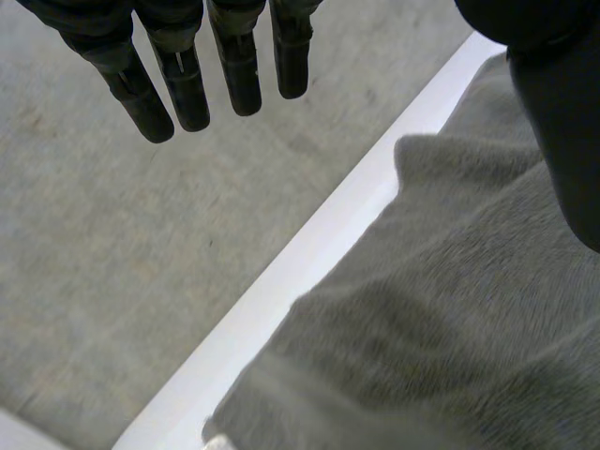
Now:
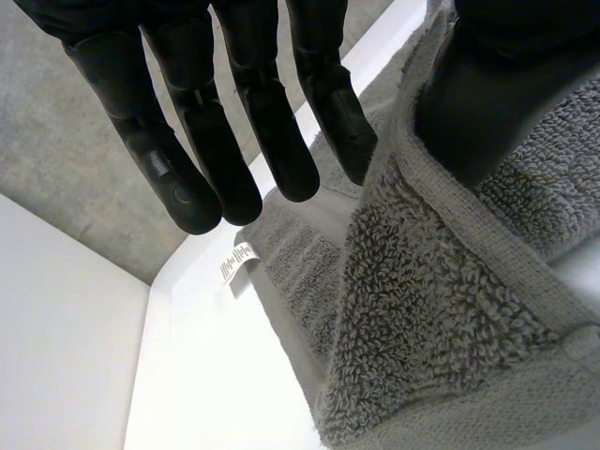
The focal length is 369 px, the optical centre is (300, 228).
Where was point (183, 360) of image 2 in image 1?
out of view
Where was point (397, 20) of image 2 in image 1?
[366, 181]
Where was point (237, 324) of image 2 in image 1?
out of view
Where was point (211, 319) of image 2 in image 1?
out of view
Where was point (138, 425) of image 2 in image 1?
out of view
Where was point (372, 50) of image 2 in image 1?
[345, 207]
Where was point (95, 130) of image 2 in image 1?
[58, 288]
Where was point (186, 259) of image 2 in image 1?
[146, 435]
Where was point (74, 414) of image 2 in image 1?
out of view
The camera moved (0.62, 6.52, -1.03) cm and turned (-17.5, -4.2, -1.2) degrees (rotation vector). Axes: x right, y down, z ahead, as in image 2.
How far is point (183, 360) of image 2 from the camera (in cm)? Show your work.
Match in image 1: out of view, so can't triangulate
Estimated depth: about 37.3 cm
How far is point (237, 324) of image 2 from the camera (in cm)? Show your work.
Match in image 1: out of view, so can't triangulate
Estimated depth: about 33.2 cm
